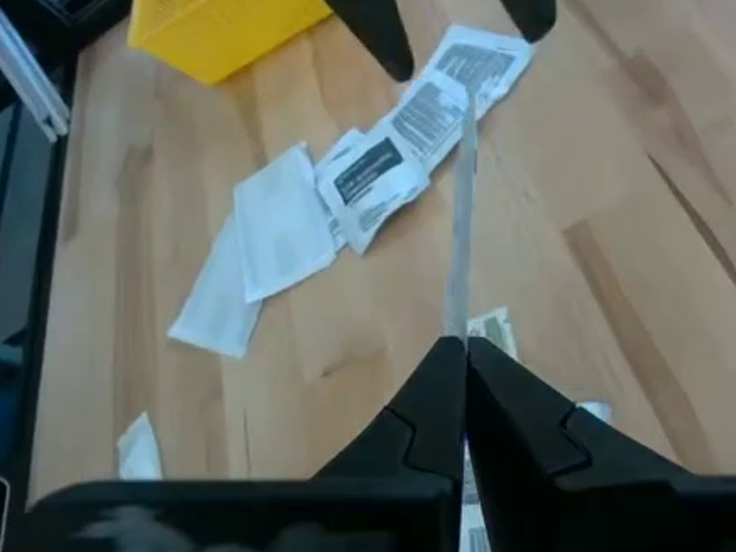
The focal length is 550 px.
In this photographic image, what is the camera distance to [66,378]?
1.135 feet

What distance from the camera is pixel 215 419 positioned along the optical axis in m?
0.272

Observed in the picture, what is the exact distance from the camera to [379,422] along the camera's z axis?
2.80 inches

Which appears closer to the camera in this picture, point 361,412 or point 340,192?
point 361,412

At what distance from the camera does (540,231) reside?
0.222 meters

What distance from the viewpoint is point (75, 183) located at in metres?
0.443

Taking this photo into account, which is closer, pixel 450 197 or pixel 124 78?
pixel 450 197

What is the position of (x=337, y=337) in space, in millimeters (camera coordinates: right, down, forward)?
(-13, 28, 254)

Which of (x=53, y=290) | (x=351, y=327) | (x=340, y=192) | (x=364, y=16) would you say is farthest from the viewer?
(x=53, y=290)

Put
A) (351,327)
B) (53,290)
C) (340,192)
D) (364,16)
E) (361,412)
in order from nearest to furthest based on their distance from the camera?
(364,16)
(361,412)
(351,327)
(340,192)
(53,290)

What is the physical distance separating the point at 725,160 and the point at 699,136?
0.048 feet

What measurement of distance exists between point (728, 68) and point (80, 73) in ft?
1.727

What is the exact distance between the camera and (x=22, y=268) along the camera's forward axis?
42.8 centimetres

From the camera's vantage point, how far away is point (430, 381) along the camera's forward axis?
83mm

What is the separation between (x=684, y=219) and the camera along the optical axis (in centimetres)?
19.3

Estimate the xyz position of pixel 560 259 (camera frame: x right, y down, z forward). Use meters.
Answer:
(0.077, -0.006, 0.212)

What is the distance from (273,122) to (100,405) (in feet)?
0.622

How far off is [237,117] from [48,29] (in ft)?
0.913

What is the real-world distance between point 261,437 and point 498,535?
0.187m

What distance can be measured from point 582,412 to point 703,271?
144 millimetres

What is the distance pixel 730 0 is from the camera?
0.714ft

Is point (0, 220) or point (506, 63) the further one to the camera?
point (0, 220)

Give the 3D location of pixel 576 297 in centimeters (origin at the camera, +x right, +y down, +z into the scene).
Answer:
(7.9, 0.8, 20.3)
